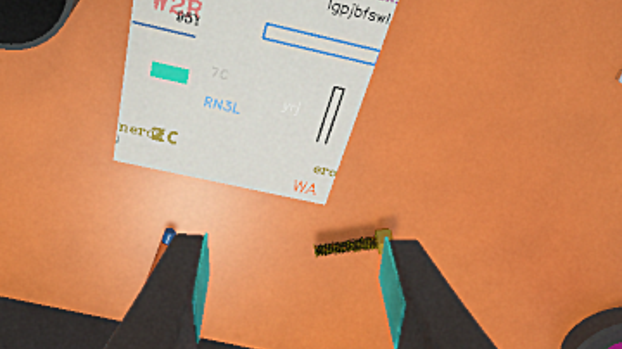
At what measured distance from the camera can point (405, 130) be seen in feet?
1.282

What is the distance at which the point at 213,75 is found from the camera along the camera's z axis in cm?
33.5

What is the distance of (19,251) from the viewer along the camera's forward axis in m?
0.419

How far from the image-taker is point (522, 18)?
1.171ft

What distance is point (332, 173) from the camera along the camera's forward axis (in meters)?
0.379

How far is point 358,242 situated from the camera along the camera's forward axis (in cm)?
42.3

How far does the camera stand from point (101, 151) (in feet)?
1.246
